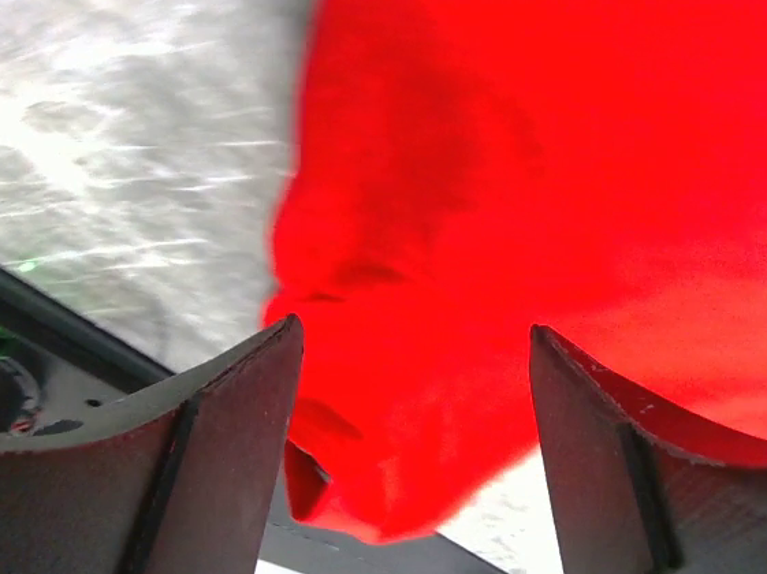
* **sideways offset of the cloth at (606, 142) from fingertips:** 5.7 cm right
* **the cloth depth from viewpoint:** 16.1 cm
